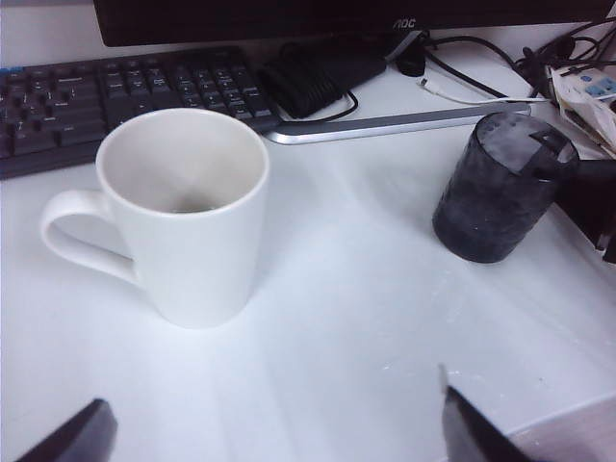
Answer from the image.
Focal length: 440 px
Q: What about the keyboard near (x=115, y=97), within 20 cm of the jaw tips?
A: no
Q: left or right for the white cup
A: left
Q: Determine if the end effector, advanced 20 cm along its pointing direction, would still be short of the white cup.
A: no
